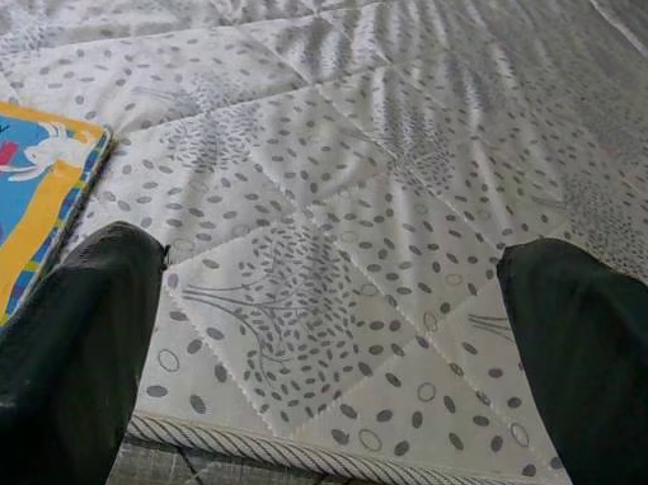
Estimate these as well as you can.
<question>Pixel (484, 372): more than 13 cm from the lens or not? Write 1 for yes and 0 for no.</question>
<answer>1</answer>
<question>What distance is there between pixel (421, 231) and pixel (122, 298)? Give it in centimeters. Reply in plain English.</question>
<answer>In the real scene, pixel (421, 231) and pixel (122, 298) are separated by 27.6 cm, point to point.</answer>
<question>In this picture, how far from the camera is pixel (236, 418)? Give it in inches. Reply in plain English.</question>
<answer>The distance from the camera to pixel (236, 418) is 8.8 in.</answer>
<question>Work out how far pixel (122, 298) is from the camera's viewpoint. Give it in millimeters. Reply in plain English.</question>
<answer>From where the picture was taken, pixel (122, 298) is about 76 mm away.</answer>
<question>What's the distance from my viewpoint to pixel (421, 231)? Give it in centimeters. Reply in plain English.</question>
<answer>Measured from the camera, pixel (421, 231) is 33.6 cm away.</answer>
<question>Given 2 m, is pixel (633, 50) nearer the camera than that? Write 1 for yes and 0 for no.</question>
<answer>1</answer>
